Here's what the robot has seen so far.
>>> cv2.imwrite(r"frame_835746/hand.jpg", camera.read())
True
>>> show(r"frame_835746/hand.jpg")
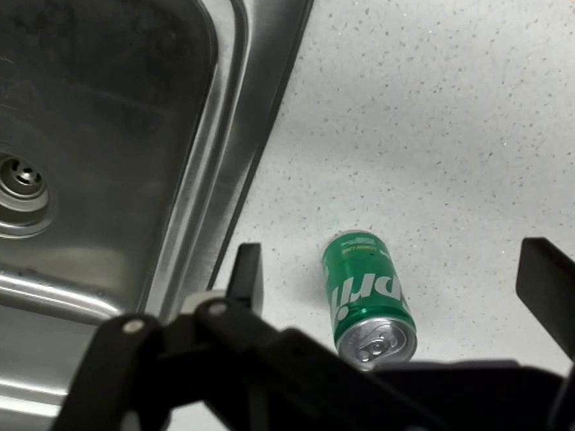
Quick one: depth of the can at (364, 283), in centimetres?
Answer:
33.7
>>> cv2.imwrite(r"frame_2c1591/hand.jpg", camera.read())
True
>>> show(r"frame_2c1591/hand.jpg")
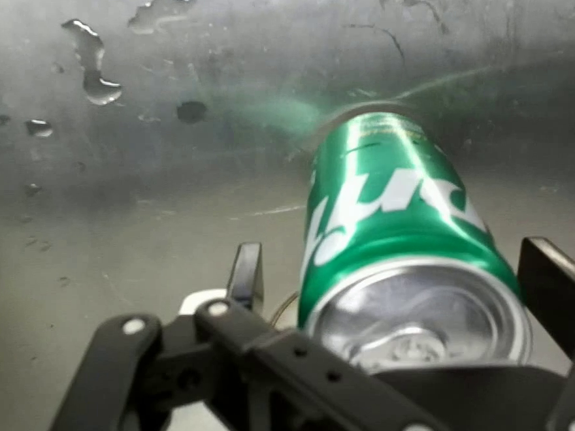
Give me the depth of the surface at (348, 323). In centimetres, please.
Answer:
12.0
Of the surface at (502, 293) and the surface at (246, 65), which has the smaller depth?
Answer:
surface at (502, 293)
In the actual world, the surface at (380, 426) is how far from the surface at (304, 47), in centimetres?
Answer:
14.6
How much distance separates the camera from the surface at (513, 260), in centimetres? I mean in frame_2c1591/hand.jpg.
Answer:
22.0
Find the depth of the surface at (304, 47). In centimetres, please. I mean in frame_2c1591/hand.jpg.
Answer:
18.1
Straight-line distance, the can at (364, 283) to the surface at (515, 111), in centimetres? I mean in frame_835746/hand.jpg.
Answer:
16.8
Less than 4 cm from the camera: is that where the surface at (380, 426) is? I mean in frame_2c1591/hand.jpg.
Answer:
no
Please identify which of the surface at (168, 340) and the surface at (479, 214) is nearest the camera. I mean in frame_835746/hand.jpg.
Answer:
surface at (168, 340)
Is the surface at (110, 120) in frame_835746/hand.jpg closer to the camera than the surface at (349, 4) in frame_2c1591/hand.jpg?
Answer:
no
